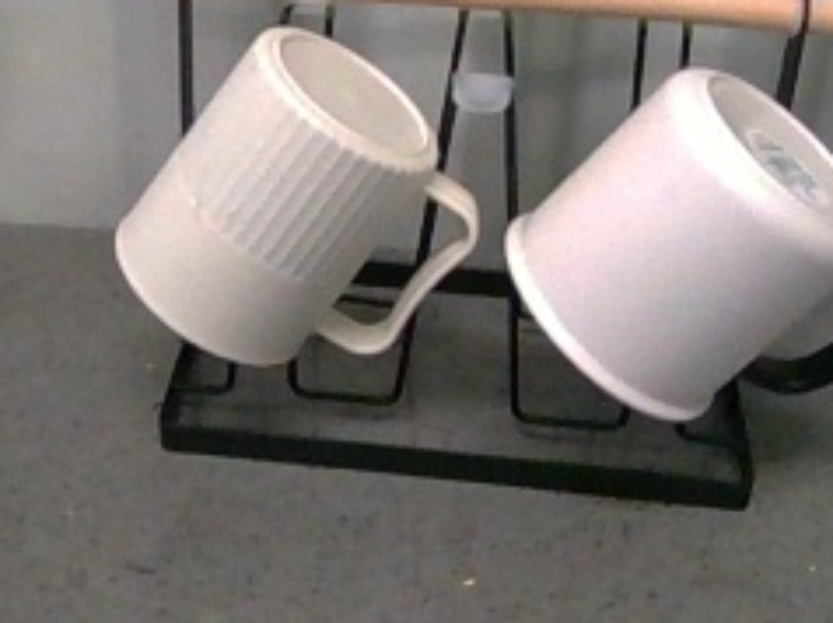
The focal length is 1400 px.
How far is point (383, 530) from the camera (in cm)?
50.8
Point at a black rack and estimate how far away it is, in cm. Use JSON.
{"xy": [540, 428], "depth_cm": 55.2}
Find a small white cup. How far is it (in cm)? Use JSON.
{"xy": [306, 162], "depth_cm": 45.6}
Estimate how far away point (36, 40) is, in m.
0.656
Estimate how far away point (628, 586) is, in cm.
48.4
